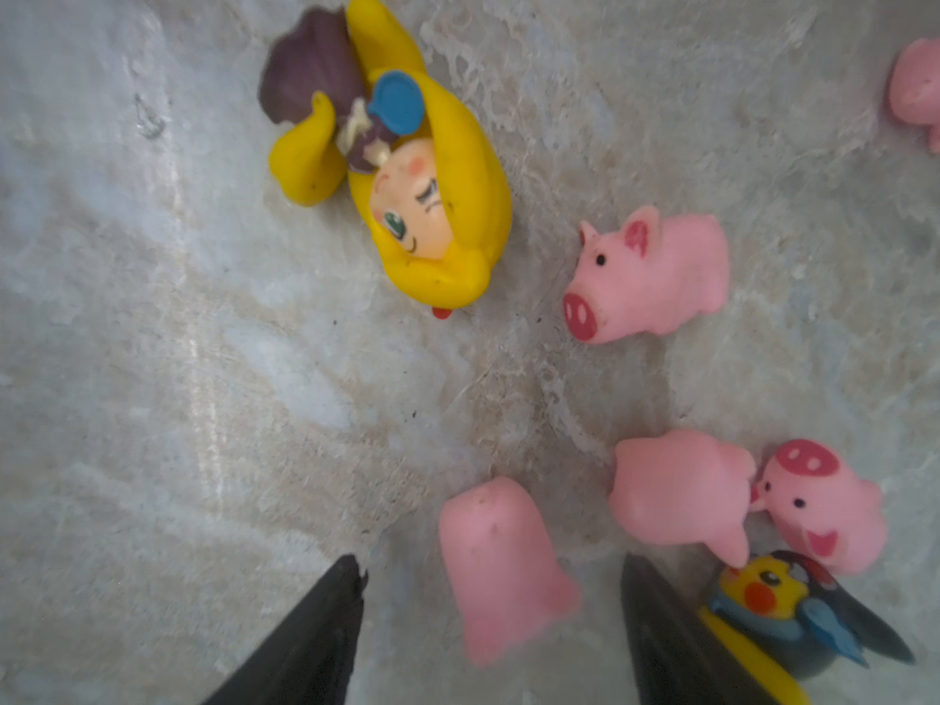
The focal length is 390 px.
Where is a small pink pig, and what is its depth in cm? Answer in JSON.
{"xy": [653, 272], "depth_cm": 9.6}
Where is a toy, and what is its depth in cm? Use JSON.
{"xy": [512, 588], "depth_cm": 10.2}
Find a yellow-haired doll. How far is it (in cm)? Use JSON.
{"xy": [383, 126], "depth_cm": 8.0}
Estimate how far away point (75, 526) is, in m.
0.099
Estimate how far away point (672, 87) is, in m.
0.122
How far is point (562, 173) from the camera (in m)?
0.117
